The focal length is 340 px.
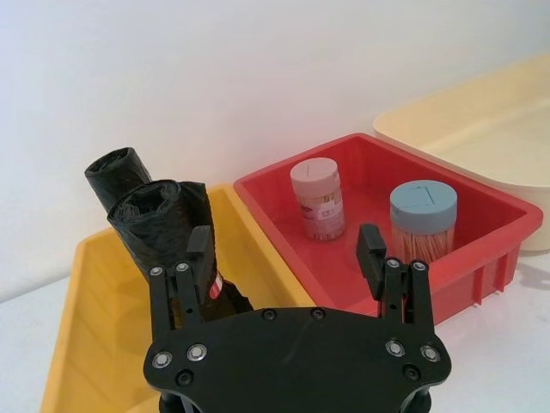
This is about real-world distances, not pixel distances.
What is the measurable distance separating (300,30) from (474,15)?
0.987 feet

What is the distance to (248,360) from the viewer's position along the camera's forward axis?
104 mm

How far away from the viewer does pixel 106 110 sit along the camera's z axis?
1.245 ft

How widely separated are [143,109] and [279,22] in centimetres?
19.5

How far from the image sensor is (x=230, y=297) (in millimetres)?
248

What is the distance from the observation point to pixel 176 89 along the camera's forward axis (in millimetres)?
392

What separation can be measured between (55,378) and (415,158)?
0.38m

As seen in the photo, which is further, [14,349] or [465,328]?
[14,349]

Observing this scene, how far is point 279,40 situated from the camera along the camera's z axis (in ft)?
1.37

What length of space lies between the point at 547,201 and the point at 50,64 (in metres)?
0.47

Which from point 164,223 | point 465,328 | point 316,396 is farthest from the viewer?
point 465,328

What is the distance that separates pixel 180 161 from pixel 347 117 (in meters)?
0.25

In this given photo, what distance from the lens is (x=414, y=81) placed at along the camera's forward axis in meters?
0.53

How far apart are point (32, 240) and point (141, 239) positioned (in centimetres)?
33.3

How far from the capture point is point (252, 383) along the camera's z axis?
9.8 centimetres

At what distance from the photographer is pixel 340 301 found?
0.32m

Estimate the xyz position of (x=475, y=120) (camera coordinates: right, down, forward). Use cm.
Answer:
(31.8, -13.8, 52.8)

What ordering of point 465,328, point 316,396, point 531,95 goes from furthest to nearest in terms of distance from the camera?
point 531,95
point 465,328
point 316,396

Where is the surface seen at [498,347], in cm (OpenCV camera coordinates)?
(17.0, 10.6, 25.4)

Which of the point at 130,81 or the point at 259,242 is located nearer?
the point at 259,242

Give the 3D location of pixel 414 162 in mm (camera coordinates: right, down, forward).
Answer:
(152, -49, 365)

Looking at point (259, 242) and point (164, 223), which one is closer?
point (164, 223)

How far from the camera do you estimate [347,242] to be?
15.40 inches
